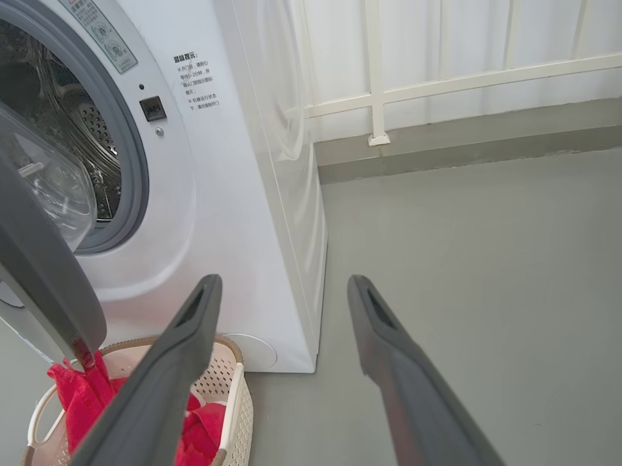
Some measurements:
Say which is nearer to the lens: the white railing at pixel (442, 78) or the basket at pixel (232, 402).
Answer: The basket is nearer the lens.
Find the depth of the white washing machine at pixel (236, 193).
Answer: 34.8 centimetres or so.
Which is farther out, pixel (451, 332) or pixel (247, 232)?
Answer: That's pixel (451, 332).
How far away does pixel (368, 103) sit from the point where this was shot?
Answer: Roughly 118.8 centimetres.
